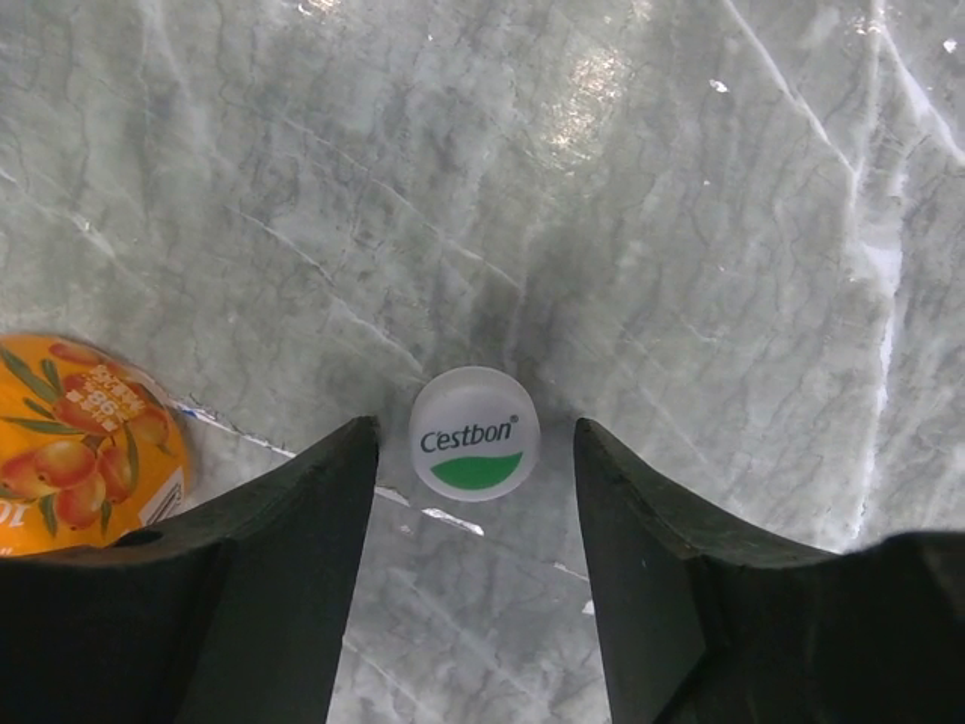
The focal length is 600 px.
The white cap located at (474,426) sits 0.011 m from the gripper's fingertips.
